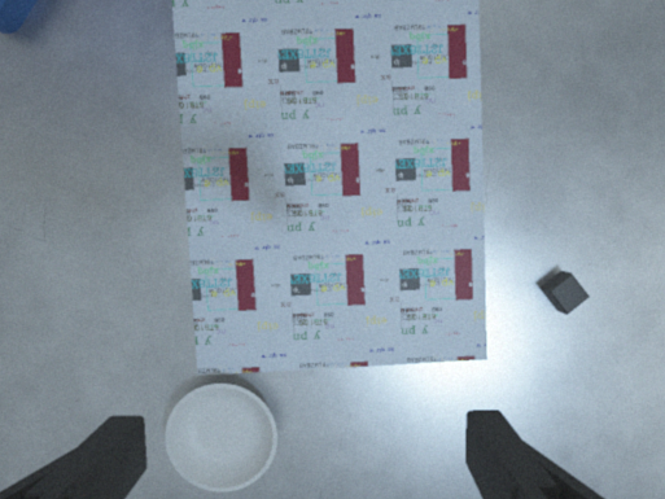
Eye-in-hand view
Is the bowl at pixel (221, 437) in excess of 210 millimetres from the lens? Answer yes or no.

yes

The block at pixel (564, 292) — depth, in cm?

approximately 33.9 centimetres

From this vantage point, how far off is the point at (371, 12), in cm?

approximately 34.8 centimetres

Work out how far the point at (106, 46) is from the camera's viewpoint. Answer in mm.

approximately 352 millimetres

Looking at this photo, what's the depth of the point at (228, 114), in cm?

approximately 35.3 centimetres

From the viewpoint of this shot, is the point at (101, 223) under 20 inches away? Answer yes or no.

yes

